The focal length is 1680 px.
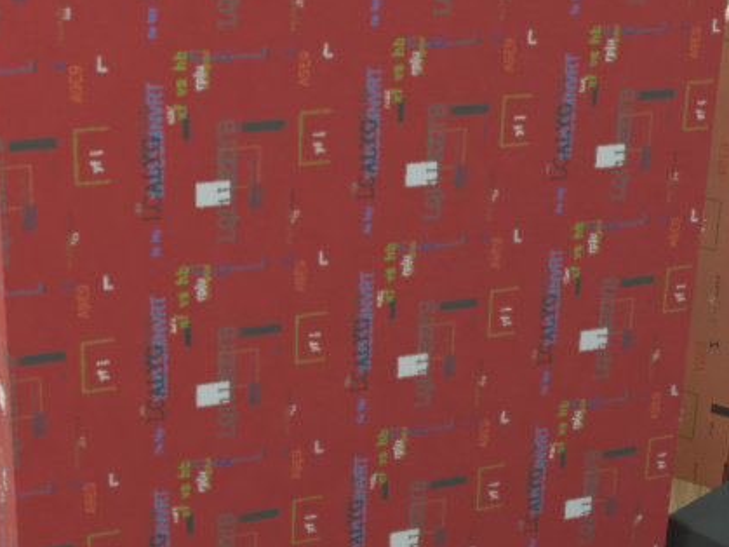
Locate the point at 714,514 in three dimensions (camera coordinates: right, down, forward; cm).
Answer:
(11.0, 7.6, 52.5)

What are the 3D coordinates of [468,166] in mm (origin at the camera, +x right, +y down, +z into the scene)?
(27, -28, 439)

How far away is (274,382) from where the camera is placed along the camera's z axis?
0.44m

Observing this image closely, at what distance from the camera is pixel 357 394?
1.492 feet

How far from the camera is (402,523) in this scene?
477 millimetres

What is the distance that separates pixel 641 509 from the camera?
50.6cm

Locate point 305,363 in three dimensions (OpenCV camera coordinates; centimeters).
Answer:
(-1.5, 2.4, 44.5)

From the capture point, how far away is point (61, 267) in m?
0.41

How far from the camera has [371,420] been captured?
459 millimetres

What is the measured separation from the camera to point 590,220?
1.506 ft

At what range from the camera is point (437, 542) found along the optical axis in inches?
19.05

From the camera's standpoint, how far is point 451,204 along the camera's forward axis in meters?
0.44
